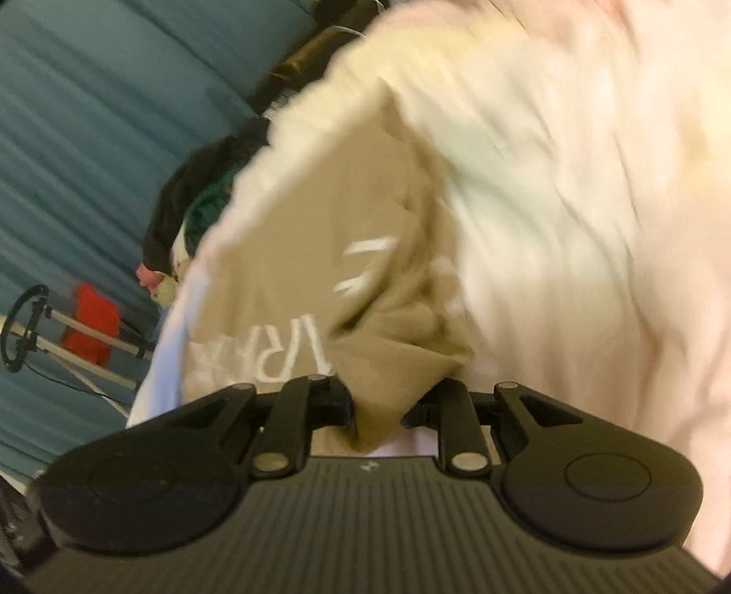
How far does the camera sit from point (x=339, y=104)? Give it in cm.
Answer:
30.0 centimeters
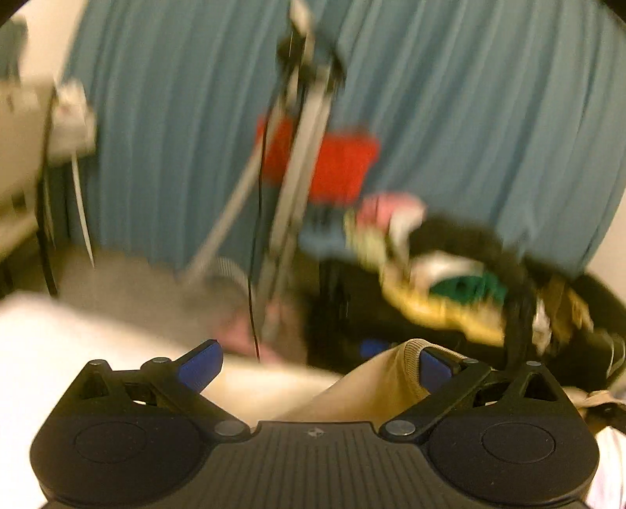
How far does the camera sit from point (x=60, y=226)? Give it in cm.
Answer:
115.3 centimeters
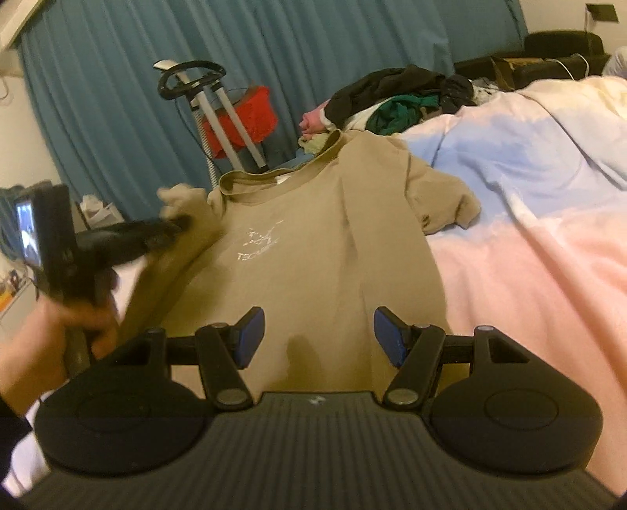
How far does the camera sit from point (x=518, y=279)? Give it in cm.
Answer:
16.5 centimeters
